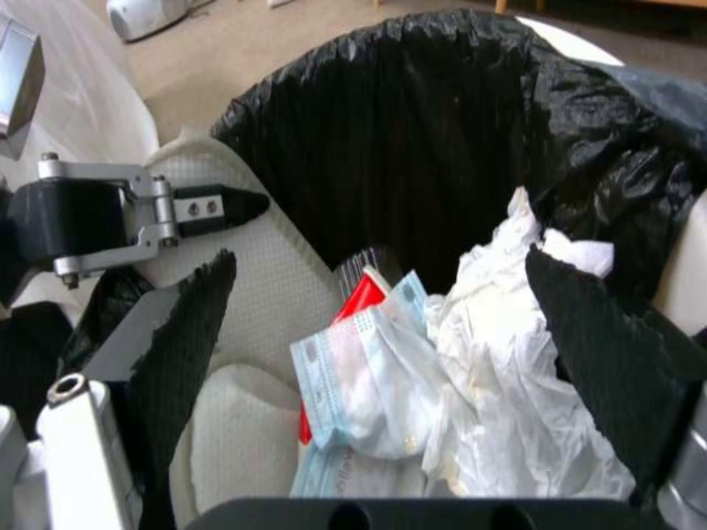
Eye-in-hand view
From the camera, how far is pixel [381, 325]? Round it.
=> Somewhere near 18 cm.
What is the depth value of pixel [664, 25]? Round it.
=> That's 99 cm.
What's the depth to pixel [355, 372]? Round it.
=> Roughly 18 cm.
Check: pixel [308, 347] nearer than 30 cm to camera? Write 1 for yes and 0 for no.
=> 1
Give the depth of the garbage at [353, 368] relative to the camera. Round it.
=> It's 18 cm away.
